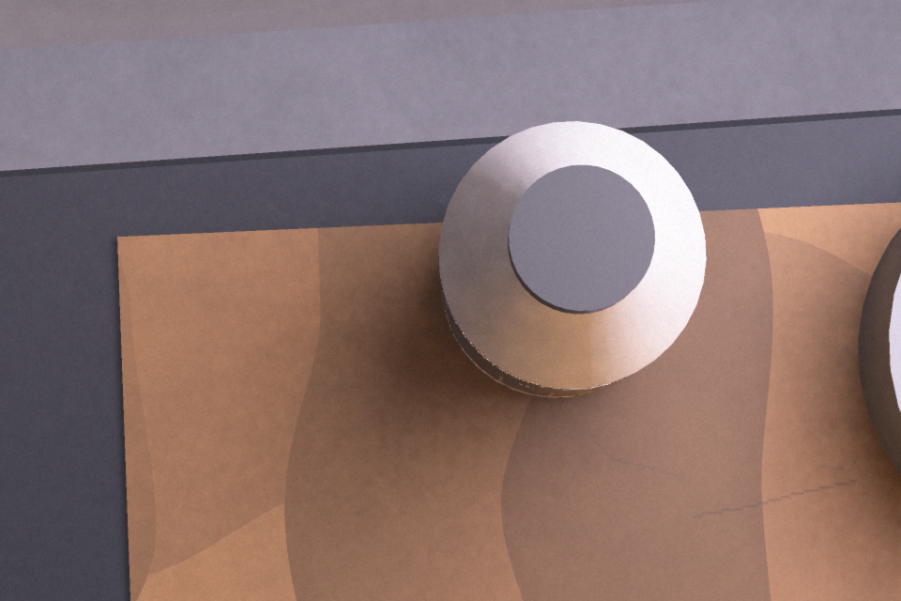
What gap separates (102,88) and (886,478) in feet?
3.250

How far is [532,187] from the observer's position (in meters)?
0.524

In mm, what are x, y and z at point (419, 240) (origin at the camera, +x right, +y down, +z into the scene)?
(-8, -16, 668)

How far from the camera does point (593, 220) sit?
523 millimetres

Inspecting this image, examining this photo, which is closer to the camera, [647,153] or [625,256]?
[625,256]

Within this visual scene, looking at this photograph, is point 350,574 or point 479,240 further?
point 350,574

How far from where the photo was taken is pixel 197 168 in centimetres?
67.2

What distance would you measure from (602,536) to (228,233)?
0.125 meters

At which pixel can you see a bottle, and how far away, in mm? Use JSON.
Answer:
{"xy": [570, 258], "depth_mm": 523}

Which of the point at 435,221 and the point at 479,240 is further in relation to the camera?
the point at 435,221

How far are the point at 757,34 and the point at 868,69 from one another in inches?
2.83

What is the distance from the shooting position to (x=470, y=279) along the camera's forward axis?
55.6 centimetres

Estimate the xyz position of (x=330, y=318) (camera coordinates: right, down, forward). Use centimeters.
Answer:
(-3.1, 0.5, 66.7)

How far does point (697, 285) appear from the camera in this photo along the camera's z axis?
0.564 m

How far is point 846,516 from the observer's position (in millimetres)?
664

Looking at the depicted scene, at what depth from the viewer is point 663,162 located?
0.566 metres

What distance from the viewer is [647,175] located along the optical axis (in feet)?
1.824

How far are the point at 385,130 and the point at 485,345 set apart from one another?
102.5cm
